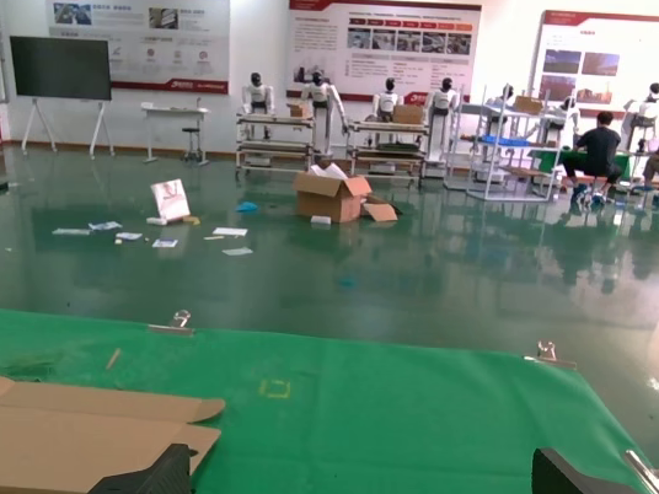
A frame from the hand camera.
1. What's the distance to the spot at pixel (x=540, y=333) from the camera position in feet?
It's about 8.9 feet away.
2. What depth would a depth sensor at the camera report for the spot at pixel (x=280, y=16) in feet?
Looks like 22.3 feet.
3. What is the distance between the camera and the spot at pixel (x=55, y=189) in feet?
Looks like 16.3 feet.
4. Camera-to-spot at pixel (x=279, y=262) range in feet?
Roughly 11.4 feet.
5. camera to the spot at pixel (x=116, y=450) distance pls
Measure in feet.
It's roughly 1.6 feet from the lens.
